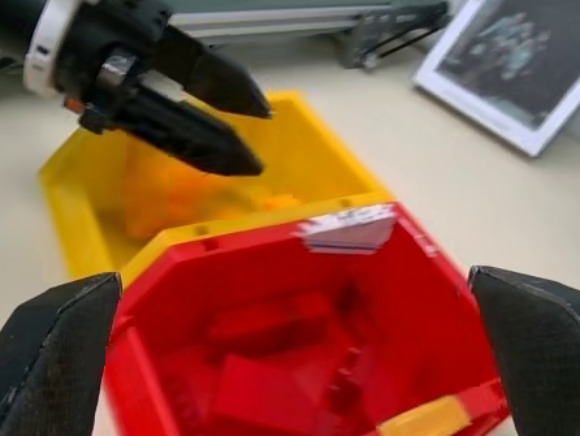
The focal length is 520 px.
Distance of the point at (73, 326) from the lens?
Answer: 75 mm
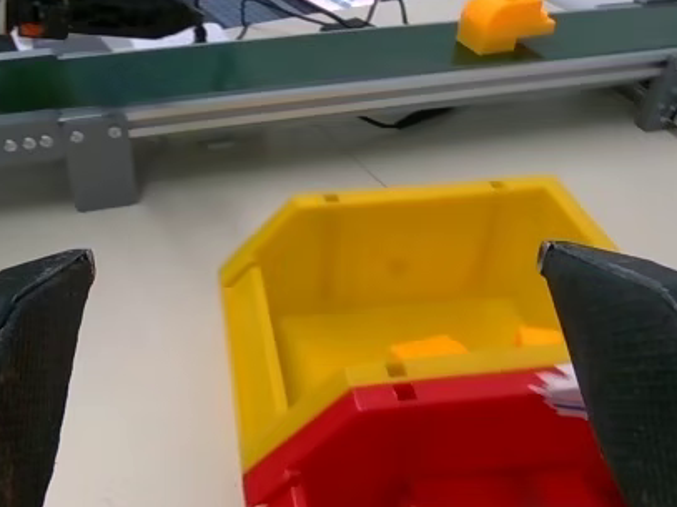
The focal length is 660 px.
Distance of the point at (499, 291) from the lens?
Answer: 375 mm
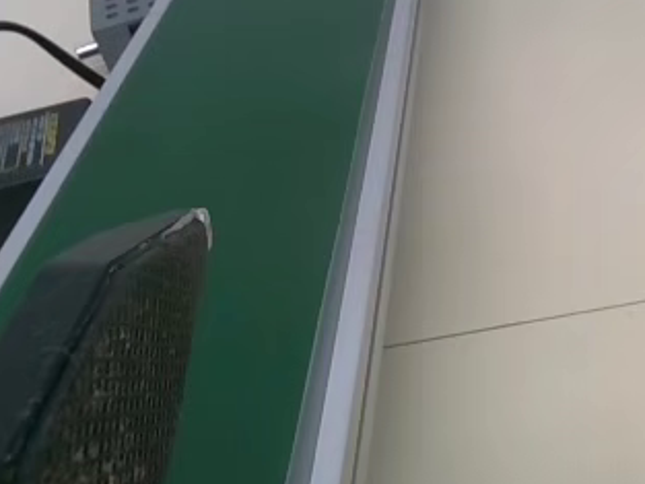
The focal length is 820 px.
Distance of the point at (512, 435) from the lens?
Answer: 234 mm
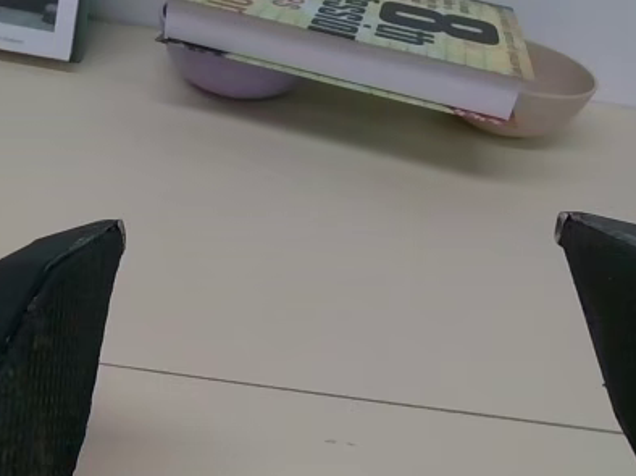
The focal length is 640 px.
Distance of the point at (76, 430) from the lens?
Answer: 83 mm
